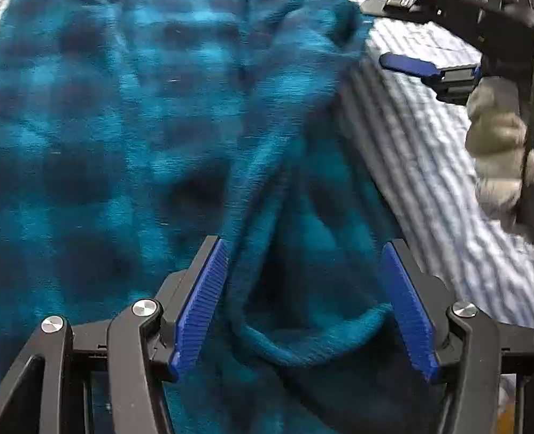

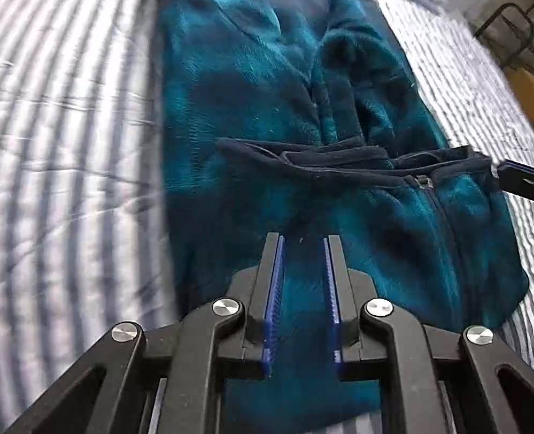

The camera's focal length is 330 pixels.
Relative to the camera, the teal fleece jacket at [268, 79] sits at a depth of 8 inches.
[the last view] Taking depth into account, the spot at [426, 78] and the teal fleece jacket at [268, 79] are 12 inches apart.
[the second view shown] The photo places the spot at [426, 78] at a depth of 15 inches.
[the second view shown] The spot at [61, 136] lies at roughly 7 inches from the camera.
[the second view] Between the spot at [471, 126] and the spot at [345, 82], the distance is 10 inches.
